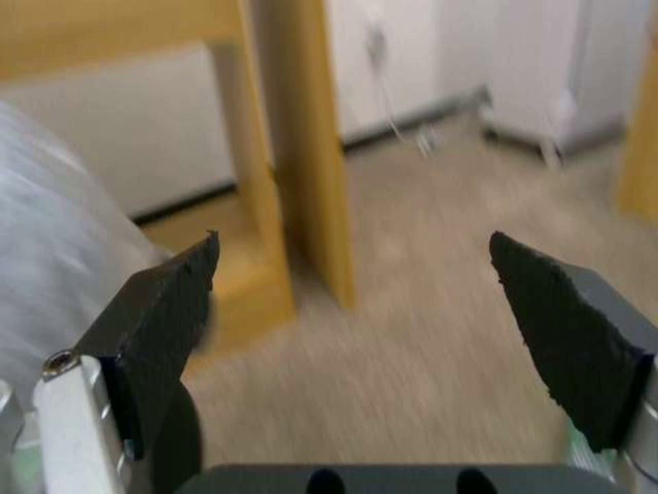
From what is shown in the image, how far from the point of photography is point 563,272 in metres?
0.092

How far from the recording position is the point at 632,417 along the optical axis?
0.238 ft

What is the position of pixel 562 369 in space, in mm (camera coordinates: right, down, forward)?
(63, 25, 91)

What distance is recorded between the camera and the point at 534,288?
101mm

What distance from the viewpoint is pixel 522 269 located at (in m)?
0.108

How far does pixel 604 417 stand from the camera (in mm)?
77

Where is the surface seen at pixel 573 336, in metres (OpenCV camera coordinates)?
(0.063, 0.017, 0.086)

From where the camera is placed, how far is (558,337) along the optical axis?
0.092m

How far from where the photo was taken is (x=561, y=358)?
0.090 m

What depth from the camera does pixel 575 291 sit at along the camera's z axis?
0.280 feet

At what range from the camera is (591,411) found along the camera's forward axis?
0.266 feet
